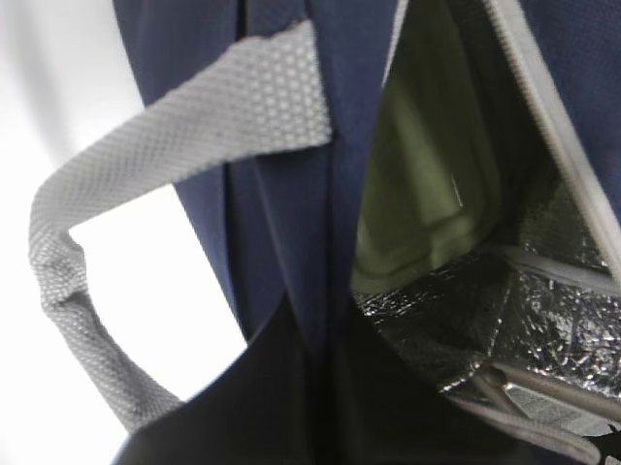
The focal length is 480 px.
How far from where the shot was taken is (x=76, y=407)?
11.84 inches

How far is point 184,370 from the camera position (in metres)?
0.313

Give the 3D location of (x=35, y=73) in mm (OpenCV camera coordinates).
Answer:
(-149, -78, 262)

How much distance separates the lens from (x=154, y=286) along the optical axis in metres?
0.298

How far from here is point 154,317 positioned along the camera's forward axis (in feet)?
0.989

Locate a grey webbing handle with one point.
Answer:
(145, 155)

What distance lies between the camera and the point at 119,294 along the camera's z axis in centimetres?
29.4

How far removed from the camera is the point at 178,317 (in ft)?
1.001

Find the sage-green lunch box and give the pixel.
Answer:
(426, 195)

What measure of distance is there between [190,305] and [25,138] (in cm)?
13.5

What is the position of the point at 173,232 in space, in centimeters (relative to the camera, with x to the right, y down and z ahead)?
(-8.4, 1.0, 29.4)

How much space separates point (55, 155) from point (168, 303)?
109mm

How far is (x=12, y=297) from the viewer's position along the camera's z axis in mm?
280

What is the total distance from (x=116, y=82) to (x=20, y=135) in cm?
5.9

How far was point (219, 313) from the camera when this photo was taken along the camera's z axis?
311 millimetres

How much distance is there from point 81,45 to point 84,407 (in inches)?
8.58
